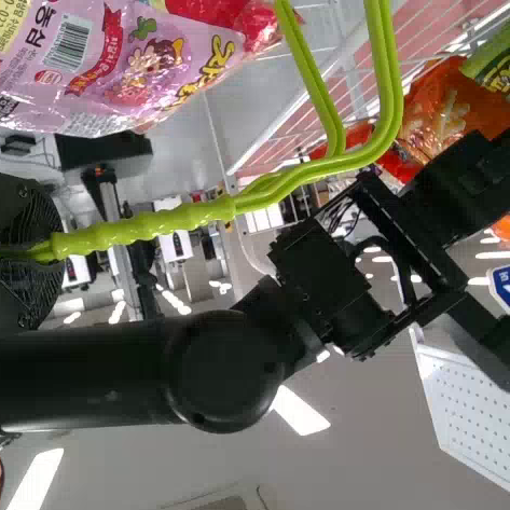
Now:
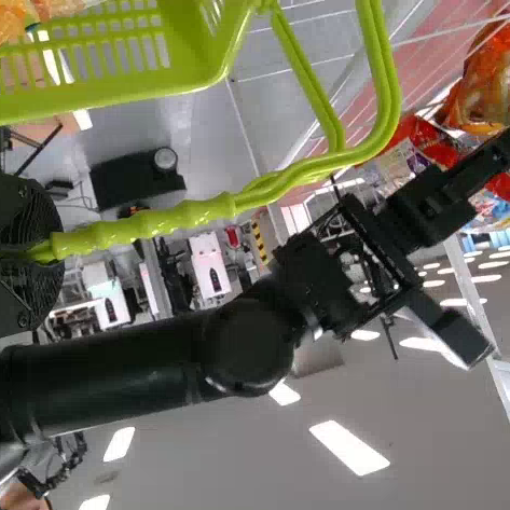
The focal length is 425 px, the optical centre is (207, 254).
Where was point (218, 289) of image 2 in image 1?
[180, 254]
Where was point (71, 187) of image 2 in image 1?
[34, 143]
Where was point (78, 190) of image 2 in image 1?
[40, 146]
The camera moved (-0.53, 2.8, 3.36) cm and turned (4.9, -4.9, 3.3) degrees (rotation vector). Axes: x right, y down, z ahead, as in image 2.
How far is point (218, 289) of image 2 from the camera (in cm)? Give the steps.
Match in image 1: (180, 254)
Lens distortion: small
Corrected for the turn = (180, 254) rotated by (-4.9, 4.9, -3.3) degrees = (217, 291)
Disparity in y = 291 - 289 = 2 px, too small to triangulate
Depth: about 616.5 cm
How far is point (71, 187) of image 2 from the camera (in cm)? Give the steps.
Match in image 1: (34, 143)
Lens distortion: small
Corrected for the turn = (34, 143) rotated by (-4.9, 4.9, -3.3) degrees = (73, 192)
Disparity in y = 192 - 187 = 5 px, too small to triangulate
Depth: about 284.5 cm
